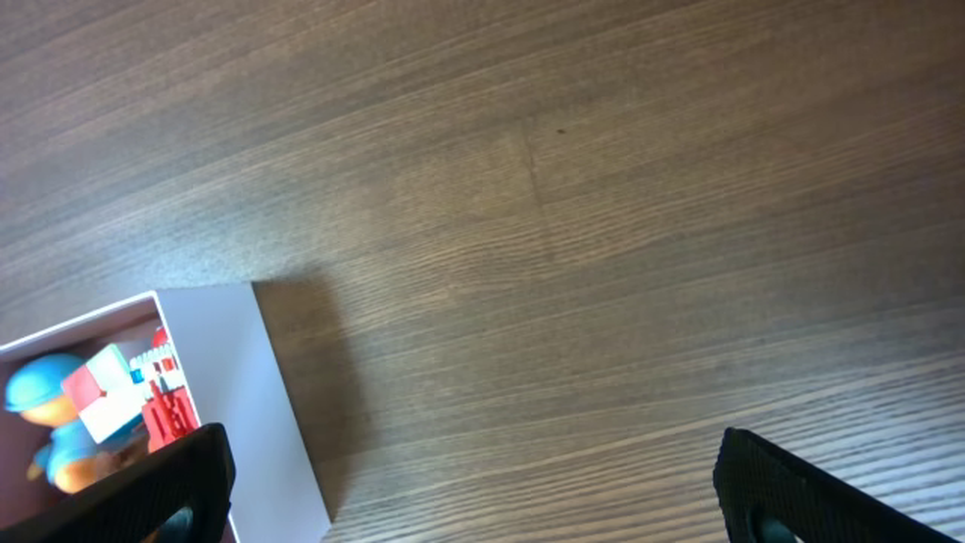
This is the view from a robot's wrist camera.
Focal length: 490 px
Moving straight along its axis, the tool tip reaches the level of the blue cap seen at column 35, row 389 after 192 millimetres.
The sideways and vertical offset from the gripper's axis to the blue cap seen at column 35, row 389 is 303 millimetres to the left and 140 millimetres down.
